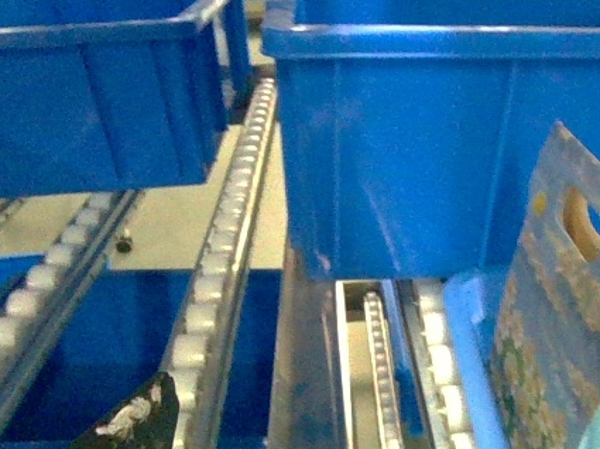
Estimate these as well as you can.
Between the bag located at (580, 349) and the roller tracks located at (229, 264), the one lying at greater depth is the roller tracks.
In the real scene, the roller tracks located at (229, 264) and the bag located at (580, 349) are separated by 0.33 m, point to point.
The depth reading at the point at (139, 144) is 0.61 m.
